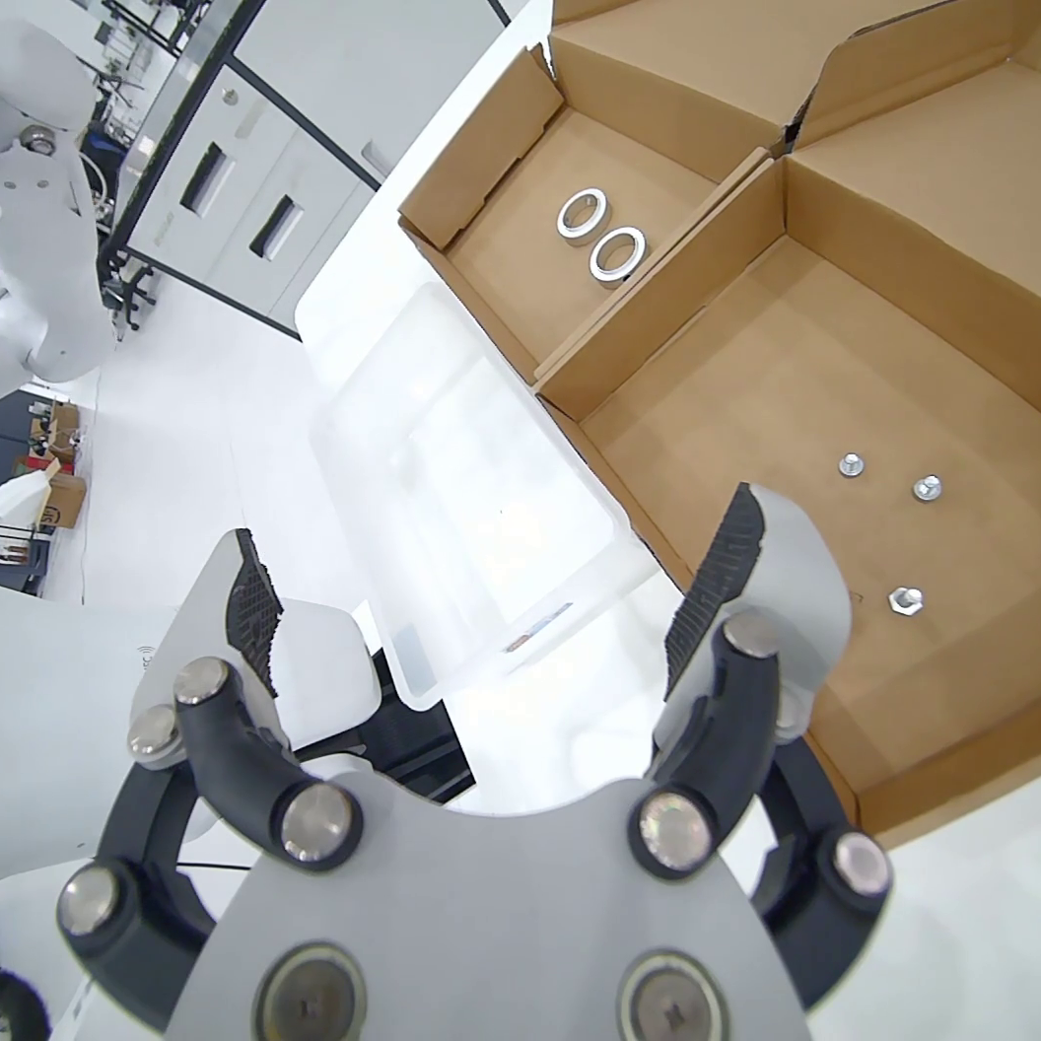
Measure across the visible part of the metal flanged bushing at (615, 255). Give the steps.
True size ≈ 5.3 cm
Edges: (594, 277), (641, 230)
Size in the image = √((641 - 594)² + (277 - 230)²) = 66 px
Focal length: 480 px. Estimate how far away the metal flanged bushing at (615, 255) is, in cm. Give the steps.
Depth = focal length × true size / size in the image = 480 × 5.3 / 66 = 38.5 cm
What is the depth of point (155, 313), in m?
3.88
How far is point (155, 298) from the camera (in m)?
3.98
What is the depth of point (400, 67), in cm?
78.6
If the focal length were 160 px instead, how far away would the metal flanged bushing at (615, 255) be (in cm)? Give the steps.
Depth = focal length × true size / size in the image = 160 × 5.3 / 66 = 12.8 cm
